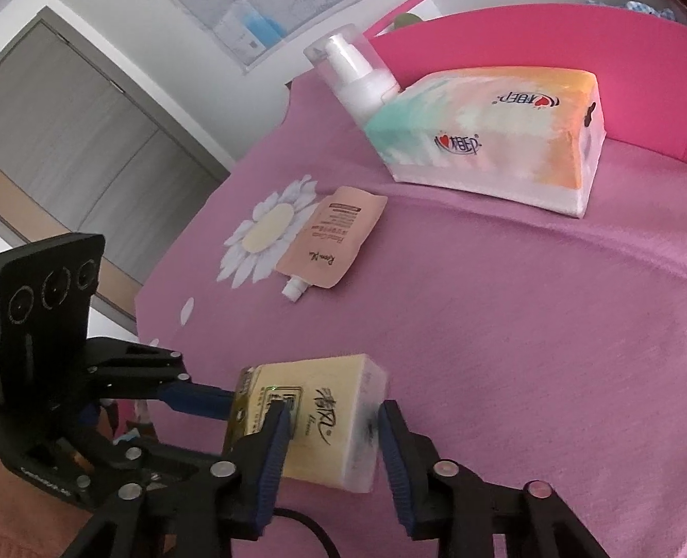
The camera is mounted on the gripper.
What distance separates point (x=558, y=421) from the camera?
Approx. 3.2 in
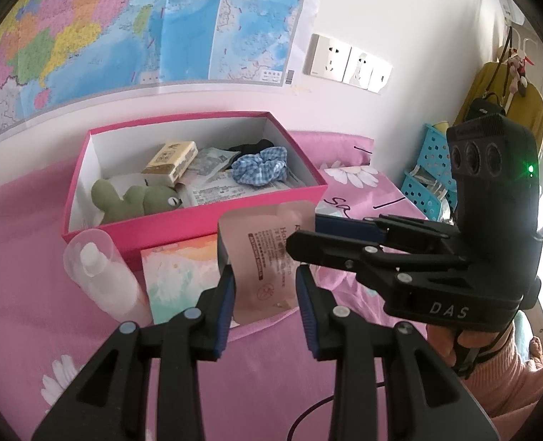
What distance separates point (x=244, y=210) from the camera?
Approx. 5.1 in
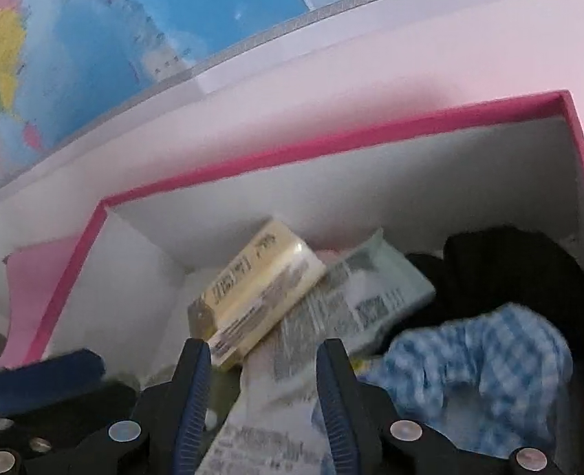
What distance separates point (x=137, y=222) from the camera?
Approx. 11.2 in
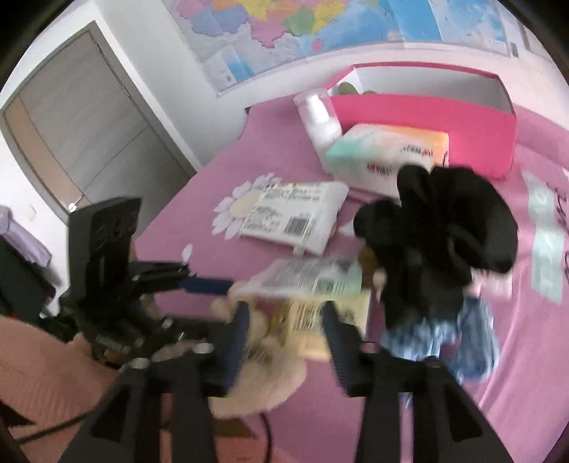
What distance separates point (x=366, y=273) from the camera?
Approx. 5.8 in
